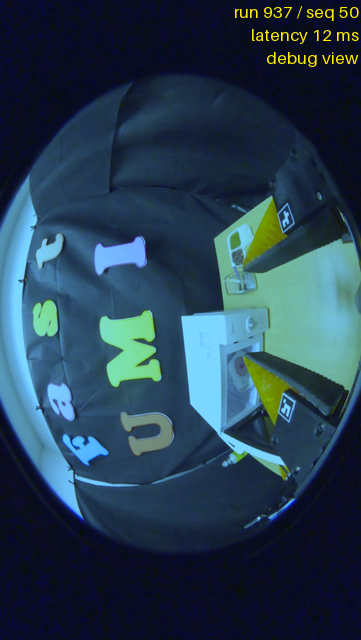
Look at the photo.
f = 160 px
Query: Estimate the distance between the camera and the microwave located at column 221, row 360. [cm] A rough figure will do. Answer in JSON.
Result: {"value_cm": 42}
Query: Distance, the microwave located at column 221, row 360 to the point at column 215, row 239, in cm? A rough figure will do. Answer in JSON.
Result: {"value_cm": 61}
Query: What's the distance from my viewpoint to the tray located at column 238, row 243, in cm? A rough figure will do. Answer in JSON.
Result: {"value_cm": 54}
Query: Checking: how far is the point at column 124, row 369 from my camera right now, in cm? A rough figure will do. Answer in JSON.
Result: {"value_cm": 71}
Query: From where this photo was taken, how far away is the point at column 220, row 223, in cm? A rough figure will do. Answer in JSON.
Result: {"value_cm": 89}
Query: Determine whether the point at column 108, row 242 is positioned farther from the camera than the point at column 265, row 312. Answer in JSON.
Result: {"value": true}
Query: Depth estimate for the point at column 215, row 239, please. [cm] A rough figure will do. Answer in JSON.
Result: {"value_cm": 73}
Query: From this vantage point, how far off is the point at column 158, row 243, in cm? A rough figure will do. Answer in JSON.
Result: {"value_cm": 74}
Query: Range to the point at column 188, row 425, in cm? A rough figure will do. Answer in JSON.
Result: {"value_cm": 75}
